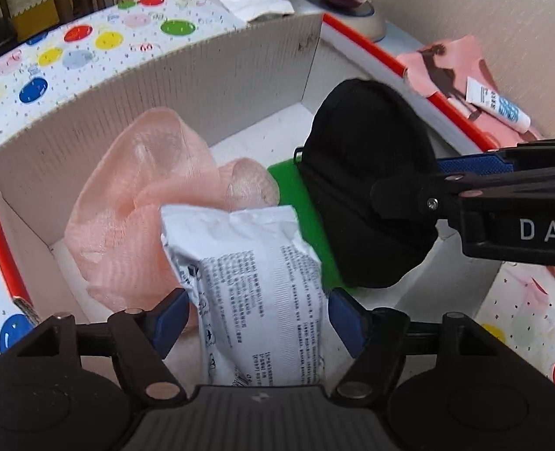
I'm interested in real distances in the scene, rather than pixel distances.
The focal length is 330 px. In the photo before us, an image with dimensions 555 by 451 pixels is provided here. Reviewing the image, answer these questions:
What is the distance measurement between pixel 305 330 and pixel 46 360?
3.74 inches

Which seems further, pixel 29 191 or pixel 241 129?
pixel 241 129

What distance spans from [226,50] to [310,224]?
0.130 meters

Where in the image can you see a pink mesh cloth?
(140, 187)

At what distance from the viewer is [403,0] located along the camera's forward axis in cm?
45.5

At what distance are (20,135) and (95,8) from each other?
84.9 centimetres

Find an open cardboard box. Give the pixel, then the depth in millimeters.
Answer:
(158, 96), 183 millimeters

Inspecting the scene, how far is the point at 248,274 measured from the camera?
12.7cm

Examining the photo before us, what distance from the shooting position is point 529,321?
9.40 inches

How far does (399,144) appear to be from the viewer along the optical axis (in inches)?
6.15

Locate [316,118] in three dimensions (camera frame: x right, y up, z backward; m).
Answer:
(0.022, 0.059, -0.175)

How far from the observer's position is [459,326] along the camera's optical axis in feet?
0.268

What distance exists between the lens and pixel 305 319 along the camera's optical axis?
0.416 feet

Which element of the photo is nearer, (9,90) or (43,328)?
(43,328)

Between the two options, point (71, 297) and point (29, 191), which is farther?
point (71, 297)

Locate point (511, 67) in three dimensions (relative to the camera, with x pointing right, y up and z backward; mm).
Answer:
(394, 256, -391)

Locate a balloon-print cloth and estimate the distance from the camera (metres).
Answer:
[57, 56], 0.294 metres

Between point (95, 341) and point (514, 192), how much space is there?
0.414 ft

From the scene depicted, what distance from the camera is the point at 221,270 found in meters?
0.125

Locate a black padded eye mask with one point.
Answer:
(367, 183)

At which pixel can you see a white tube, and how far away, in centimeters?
(498, 105), 36.8 centimeters

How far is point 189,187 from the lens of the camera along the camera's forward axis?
151mm

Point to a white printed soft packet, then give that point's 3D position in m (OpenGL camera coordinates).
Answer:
[258,275], at (-0.007, -0.020, -0.128)
